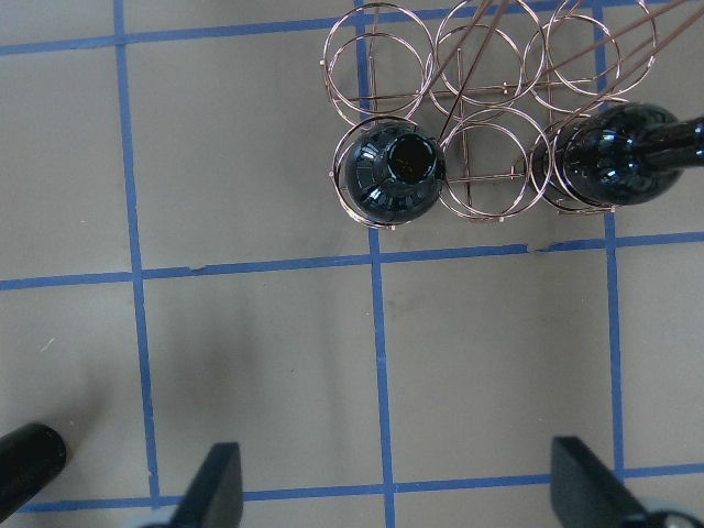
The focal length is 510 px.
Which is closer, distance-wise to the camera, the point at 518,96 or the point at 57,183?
the point at 518,96

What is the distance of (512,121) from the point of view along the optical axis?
51.1 centimetres

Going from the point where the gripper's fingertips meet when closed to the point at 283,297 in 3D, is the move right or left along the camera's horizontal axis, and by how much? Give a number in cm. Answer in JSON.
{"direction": "left", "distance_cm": 8.8}

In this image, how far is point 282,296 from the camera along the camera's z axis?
523 mm

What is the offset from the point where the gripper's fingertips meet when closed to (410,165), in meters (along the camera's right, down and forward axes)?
(0.016, -0.109, 0.101)

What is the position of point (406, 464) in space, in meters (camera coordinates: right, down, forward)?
(0.050, 0.212, 0.529)

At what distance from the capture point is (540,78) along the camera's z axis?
510 millimetres

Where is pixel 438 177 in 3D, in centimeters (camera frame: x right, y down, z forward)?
(5.4, -5.6, 34.2)

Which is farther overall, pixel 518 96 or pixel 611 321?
pixel 611 321

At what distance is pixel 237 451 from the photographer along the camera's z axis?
14.3 cm

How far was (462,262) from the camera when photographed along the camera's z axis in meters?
0.519

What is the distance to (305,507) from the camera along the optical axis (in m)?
0.532

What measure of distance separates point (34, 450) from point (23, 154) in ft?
0.974

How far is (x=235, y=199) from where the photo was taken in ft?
1.705

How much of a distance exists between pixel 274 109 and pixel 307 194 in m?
0.092

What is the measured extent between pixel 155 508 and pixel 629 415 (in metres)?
0.505

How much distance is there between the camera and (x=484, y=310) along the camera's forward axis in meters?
0.520

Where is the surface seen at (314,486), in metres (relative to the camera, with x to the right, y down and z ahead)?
(-0.047, 0.236, 0.531)

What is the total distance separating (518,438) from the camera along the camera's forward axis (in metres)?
0.526

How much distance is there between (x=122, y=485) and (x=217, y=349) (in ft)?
0.587

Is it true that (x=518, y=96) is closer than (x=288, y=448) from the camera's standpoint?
Yes

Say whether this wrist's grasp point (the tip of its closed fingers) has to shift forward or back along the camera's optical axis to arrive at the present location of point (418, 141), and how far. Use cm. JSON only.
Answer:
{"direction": "forward", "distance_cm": 10.0}

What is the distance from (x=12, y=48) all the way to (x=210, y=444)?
1.496 ft

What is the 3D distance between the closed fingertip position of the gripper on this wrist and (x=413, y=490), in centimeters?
41.4

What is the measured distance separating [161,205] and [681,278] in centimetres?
53.6
